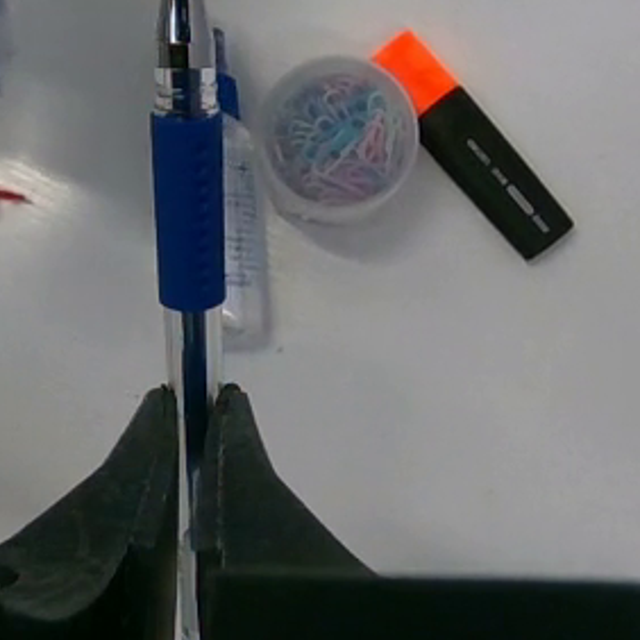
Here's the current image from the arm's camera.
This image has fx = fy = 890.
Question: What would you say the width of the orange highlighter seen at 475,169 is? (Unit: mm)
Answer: Approximately 26 mm

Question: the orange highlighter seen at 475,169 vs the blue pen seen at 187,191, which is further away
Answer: The orange highlighter

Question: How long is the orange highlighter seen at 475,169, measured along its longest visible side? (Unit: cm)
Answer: Approximately 10.6 cm

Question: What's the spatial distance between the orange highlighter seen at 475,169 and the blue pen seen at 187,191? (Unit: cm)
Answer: Approximately 25.2 cm

